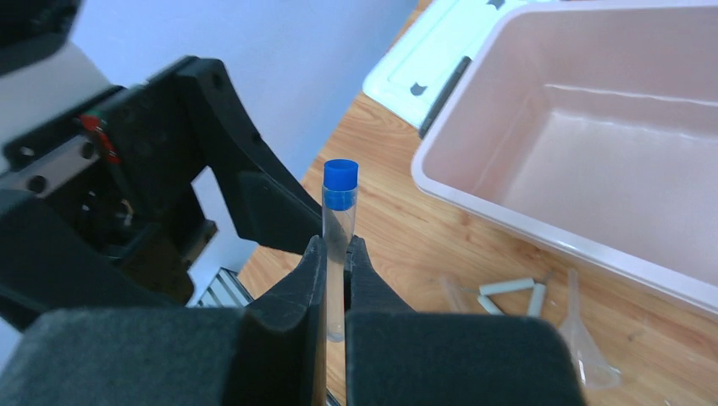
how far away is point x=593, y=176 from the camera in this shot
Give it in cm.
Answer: 38.6
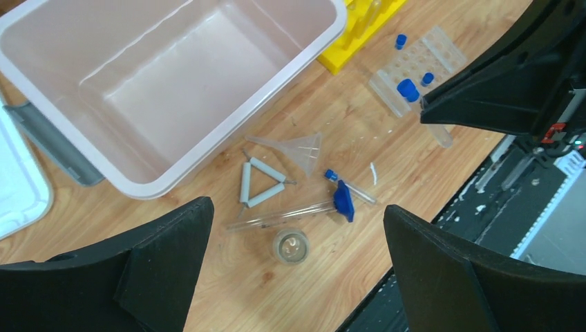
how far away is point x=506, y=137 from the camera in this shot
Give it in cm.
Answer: 48.5
